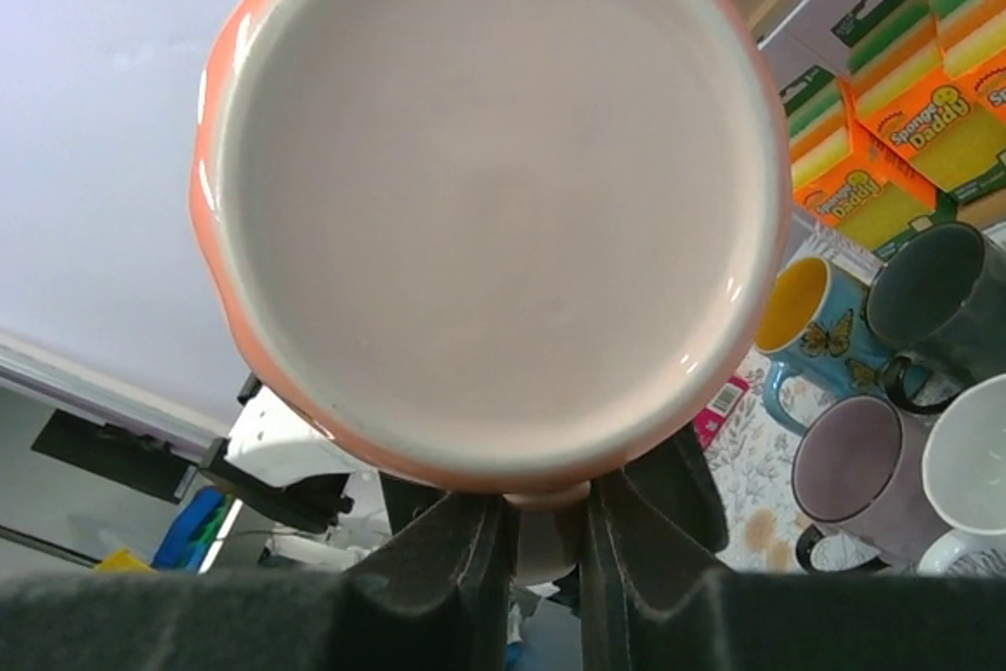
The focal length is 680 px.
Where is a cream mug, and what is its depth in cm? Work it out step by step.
Pixel: (476, 260)
Opposite edges: (193, 223), (786, 223)
Size in the image = 786 - 193 = 593 px
Physical size: about 7.5 cm
Depth = focal length * physical size / size in the image = 680 * 7.5 / 593 = 8.6 cm
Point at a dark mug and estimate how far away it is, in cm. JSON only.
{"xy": [977, 342], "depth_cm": 41.5}
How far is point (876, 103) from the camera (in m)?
0.501
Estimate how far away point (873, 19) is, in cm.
50.9
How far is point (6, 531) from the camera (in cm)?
284.0
